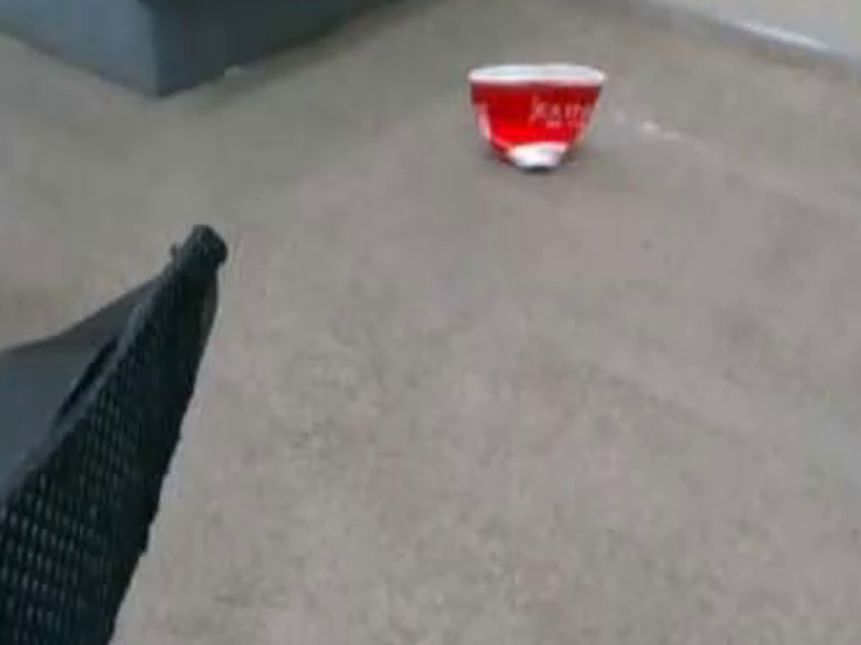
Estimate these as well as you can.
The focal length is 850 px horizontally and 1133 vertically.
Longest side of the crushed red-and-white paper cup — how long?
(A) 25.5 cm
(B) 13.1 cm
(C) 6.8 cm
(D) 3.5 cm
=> (B) 13.1 cm
